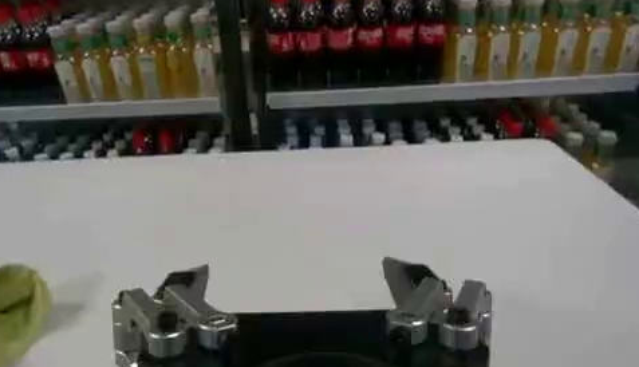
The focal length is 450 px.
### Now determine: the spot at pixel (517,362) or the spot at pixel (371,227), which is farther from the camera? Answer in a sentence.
Checking the spot at pixel (517,362) against the spot at pixel (371,227), the farther from the camera turns out to be the spot at pixel (371,227).

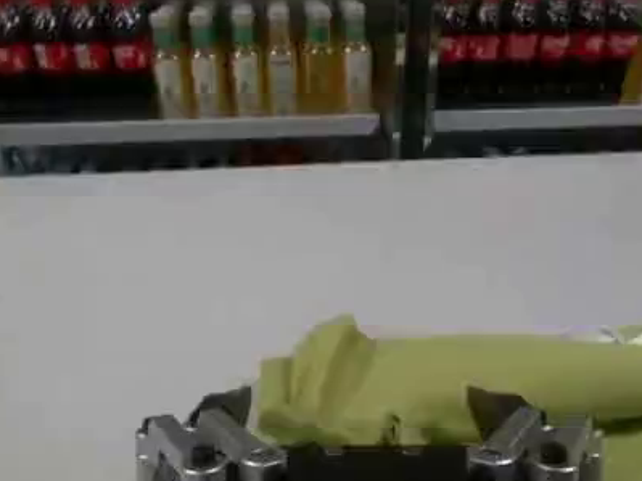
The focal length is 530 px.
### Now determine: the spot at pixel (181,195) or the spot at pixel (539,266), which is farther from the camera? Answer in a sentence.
Checking the spot at pixel (181,195) against the spot at pixel (539,266), the farther from the camera turns out to be the spot at pixel (181,195).

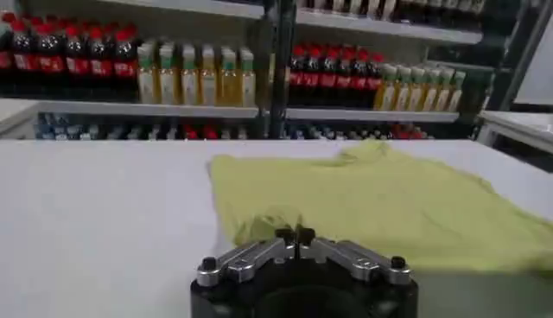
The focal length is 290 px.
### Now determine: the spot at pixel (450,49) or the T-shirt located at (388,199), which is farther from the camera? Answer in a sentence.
Checking the spot at pixel (450,49) against the T-shirt located at (388,199), the farther from the camera turns out to be the spot at pixel (450,49).

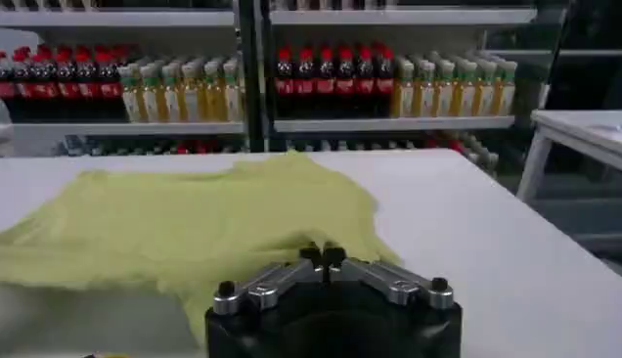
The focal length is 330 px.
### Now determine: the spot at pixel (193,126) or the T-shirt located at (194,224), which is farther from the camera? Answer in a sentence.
Checking the spot at pixel (193,126) against the T-shirt located at (194,224), the farther from the camera turns out to be the spot at pixel (193,126).

